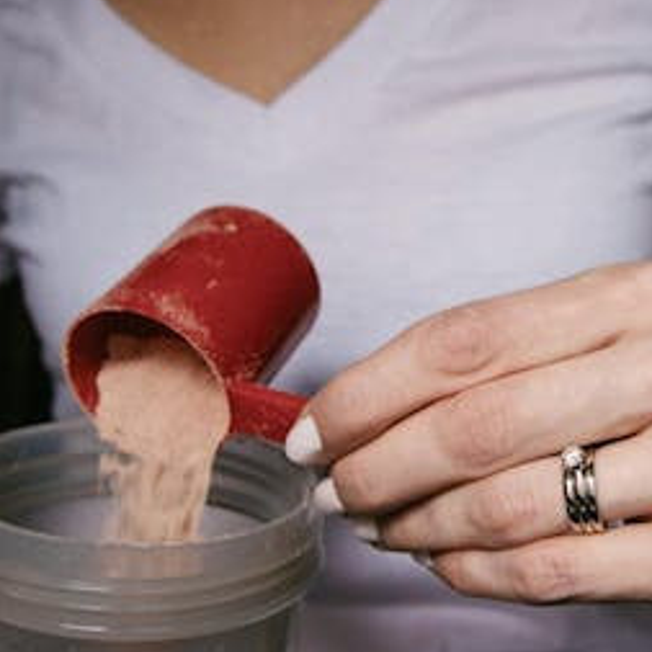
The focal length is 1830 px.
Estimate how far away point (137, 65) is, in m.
0.576
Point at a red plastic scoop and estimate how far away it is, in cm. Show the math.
Pixel: (212, 310)
Edges: (68, 333), (318, 295)
Size in pixels = sqrt((318 - 68)^2 + (333 - 295)^2) = 253 px
Real size ≈ 6.2 cm
Distance from the camera = focal length * real size / size in pixels = 1830 * 6.2 / 253 = 44.8 cm
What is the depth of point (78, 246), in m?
0.589
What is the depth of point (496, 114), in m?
0.581
